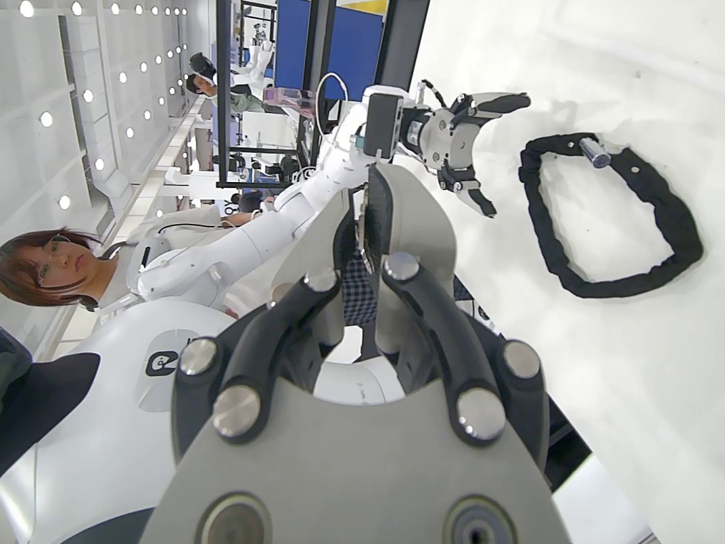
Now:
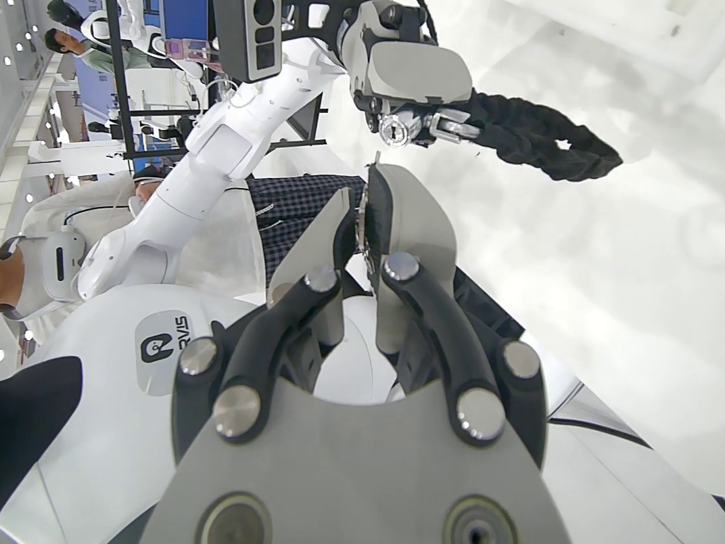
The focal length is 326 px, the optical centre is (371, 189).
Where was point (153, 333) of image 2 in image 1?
[163, 348]
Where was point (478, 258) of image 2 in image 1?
[537, 333]
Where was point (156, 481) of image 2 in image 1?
[120, 494]
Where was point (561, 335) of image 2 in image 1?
[628, 457]
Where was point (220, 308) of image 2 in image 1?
hidden
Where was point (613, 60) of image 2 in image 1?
[703, 106]
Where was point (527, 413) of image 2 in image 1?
on the gripper
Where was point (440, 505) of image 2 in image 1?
on the gripper
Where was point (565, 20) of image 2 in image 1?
[635, 60]
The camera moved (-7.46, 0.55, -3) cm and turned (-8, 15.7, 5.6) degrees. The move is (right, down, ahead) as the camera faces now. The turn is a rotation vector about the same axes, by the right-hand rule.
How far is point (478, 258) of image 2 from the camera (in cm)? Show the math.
Match in image 1: (537, 333)
Lens distortion: small
Without the rotation = (537, 333) rotated by (8, -15.7, -5.6) degrees = (440, 260)
Parallax in x = 440 - 478 = -38 px
Pixels from centre = 440 - 371 = 69 px
Depth = (focal length * move right - pixels from centre * move ahead) / parallax = (326 * (-7.46) - 69 * (-3)) / (-38) = (-2431.96 - (-207)) / (-38) = -2224.96 / (-38) = 58.6 cm
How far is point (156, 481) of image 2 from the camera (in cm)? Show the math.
Match in image 1: (120, 494)
Lens distortion: too large to triangulate
Depth by eye ≈ 25.3 cm
